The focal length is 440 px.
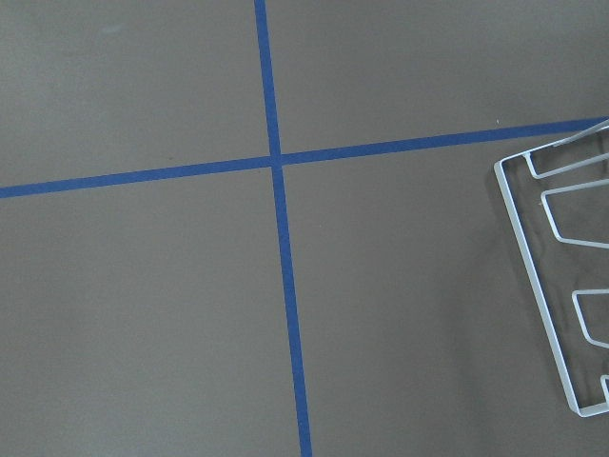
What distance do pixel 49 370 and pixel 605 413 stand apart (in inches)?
19.47

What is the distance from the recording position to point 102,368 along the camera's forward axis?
1.318ft

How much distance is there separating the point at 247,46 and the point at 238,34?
1.4 centimetres

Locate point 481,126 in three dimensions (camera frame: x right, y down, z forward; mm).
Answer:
(157, -93, 394)

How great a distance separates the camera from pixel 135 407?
399 mm

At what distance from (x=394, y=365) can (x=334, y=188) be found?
166 mm

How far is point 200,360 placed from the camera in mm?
399

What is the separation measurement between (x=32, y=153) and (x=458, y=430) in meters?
0.462

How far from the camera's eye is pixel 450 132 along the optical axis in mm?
395

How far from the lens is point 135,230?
1.333 ft

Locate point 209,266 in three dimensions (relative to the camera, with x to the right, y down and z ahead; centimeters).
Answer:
(-8.6, 3.3, 40.2)

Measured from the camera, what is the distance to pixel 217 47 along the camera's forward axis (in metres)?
0.409

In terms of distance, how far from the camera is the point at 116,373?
40.1cm

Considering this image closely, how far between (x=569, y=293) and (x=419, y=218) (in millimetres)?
144

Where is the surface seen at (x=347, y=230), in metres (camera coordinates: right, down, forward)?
(0.039, 0.000, 0.397)

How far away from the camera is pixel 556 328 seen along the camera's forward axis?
38.3cm

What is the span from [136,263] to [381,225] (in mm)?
225

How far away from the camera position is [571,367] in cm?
38.1
